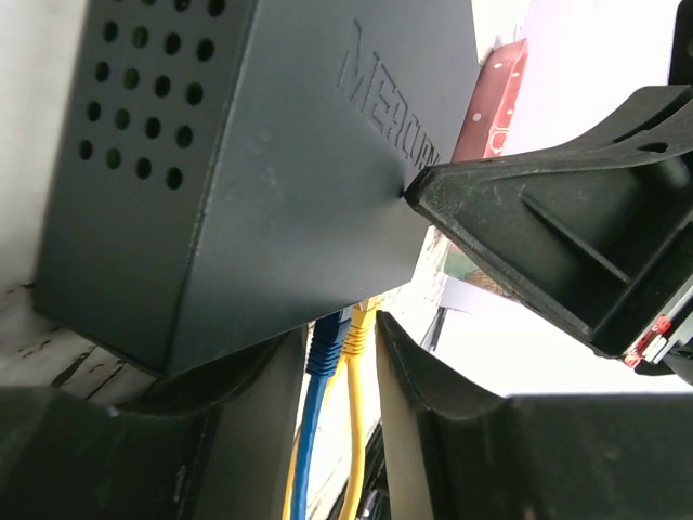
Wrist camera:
In camera coordinates, the spot at (40, 341) has a depth of 6.3 centimeters.
Along the camera's viewing axis, the blue plug at (325, 345) is 14.0 centimeters out.
The camera sees the spot at (506, 282) at a depth of 14.4 centimeters.
The estimated distance from the blue plug at (325, 345) to the spot at (506, 282) is 6.5 centimeters.
For the spot at (613, 211) versus the spot at (272, 226), the deeper object is the spot at (613, 211).
The spot at (613, 211) and the spot at (52, 229) are 16.1 centimeters apart.
Relative to the camera, the spot at (335, 216) sits at a depth of 8.6 centimeters.
The spot at (145, 336) lies at roughly 5.3 centimeters from the camera.
